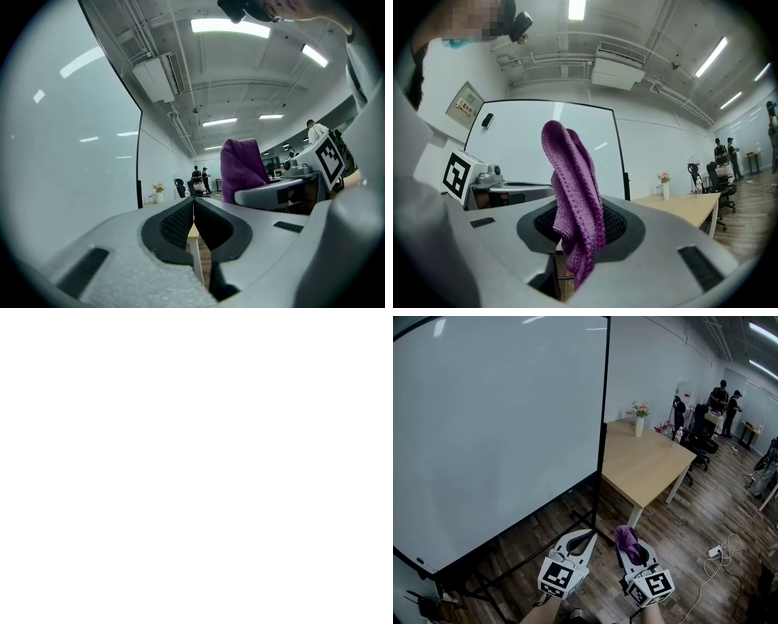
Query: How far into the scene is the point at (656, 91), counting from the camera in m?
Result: 1.49 m
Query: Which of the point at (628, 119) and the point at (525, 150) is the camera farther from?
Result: The point at (628, 119)
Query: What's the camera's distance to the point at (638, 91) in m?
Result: 1.93 m
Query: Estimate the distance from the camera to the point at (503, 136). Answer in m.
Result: 0.48 m
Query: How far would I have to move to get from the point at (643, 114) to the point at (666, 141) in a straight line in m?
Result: 0.78 m
